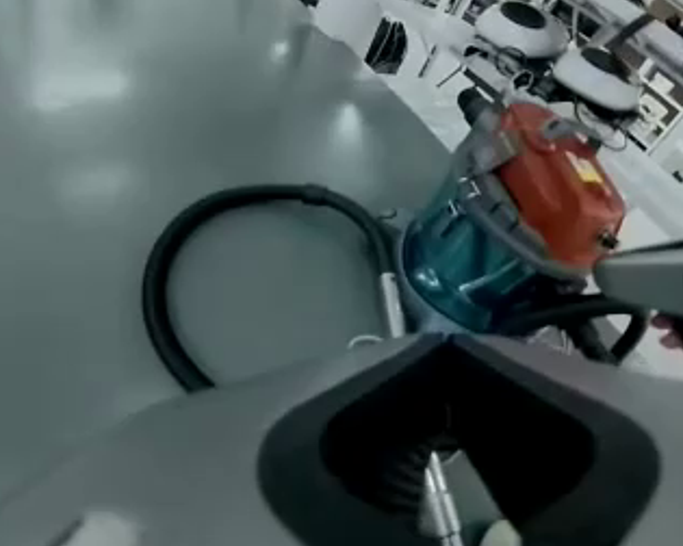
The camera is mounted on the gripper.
**Question:** Find the distance between the surface at x=527, y=187 and the camera. Roughly is fine. Use a full sentence.
**Answer:** Seen from the camera, the surface at x=527, y=187 lies at a depth of 38 cm.

**Question:** Nearer to camera: the surface at x=241, y=254, or the surface at x=302, y=63? Use a full sentence.
**Answer:** Out of the surface at x=241, y=254 and the surface at x=302, y=63, closest to the camera is the surface at x=241, y=254.

**Question:** Quick one: how much further out is the surface at x=439, y=304 than the surface at x=569, y=183? Roughly is fine. Use a full sentence.
**Answer:** How much farther the surface at x=439, y=304 is than the surface at x=569, y=183 from the camera: 23 cm.

**Question:** Is the separation between the surface at x=170, y=44 and the camera under 70 cm?
**Answer:** No.

